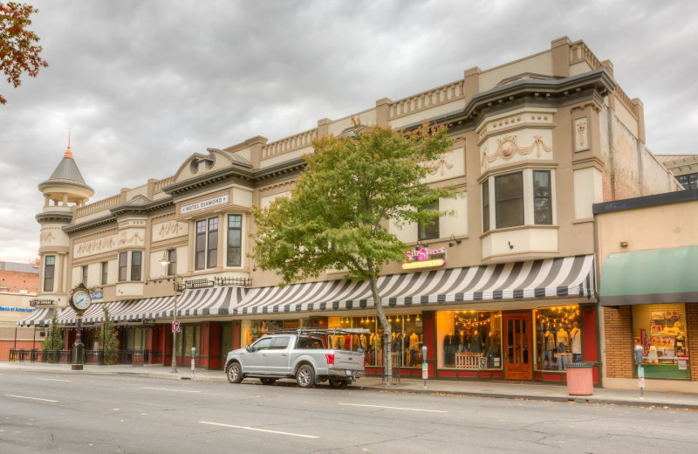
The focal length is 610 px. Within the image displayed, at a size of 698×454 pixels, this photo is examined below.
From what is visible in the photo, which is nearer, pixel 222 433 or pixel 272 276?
pixel 222 433

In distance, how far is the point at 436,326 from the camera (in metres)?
23.7

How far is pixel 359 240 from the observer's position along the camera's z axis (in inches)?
789

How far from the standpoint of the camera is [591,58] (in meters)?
21.9

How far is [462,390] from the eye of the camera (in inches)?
728

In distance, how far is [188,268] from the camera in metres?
33.4

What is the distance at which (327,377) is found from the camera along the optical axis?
20.2m

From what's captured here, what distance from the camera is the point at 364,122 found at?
27547 mm

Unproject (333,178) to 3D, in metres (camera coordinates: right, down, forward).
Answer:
(-0.52, -1.65, 20.92)

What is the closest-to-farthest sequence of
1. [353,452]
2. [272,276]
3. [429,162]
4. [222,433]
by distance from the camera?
[353,452] → [222,433] → [429,162] → [272,276]

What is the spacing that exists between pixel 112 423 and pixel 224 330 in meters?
21.3

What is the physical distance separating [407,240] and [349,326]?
4.99 meters

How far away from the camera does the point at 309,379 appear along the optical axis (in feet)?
66.3

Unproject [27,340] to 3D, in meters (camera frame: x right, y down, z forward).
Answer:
(-30.74, 10.80, 58.72)

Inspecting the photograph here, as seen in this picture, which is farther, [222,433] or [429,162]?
[429,162]

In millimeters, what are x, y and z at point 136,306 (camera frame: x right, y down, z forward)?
(-12962, 4818, 37469)

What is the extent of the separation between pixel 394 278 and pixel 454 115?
6.79 m

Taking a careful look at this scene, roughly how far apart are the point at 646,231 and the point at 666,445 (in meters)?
11.1

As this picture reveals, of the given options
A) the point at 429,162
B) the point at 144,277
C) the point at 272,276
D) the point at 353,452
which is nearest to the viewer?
the point at 353,452

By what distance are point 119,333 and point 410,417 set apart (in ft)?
110

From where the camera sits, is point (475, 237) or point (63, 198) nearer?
point (475, 237)

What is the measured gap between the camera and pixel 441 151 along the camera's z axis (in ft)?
71.2

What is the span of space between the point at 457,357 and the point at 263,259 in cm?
819
